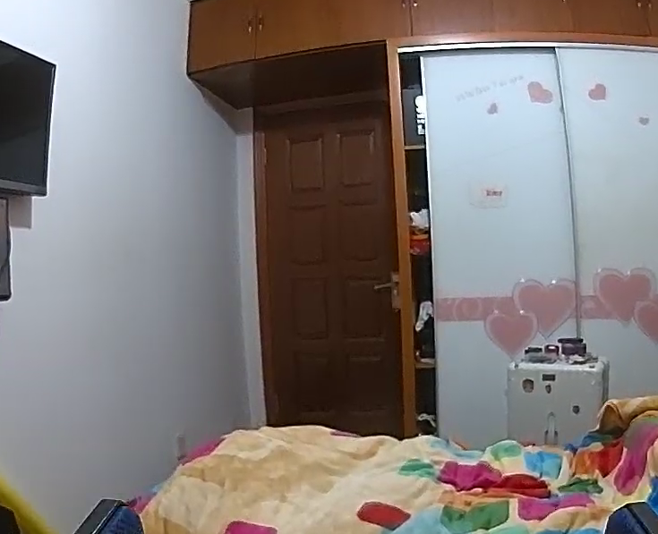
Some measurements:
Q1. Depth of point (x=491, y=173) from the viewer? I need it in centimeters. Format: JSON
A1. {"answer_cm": 228.7}

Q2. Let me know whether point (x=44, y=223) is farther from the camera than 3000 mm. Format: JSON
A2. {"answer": false}

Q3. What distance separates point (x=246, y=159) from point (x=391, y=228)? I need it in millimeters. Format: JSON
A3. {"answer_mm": 961}

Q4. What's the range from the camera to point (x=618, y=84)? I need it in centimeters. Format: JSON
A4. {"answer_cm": 212.8}

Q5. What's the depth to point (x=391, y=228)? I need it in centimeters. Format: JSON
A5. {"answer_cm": 298.3}

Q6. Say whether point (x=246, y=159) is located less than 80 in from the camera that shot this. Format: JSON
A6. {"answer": false}

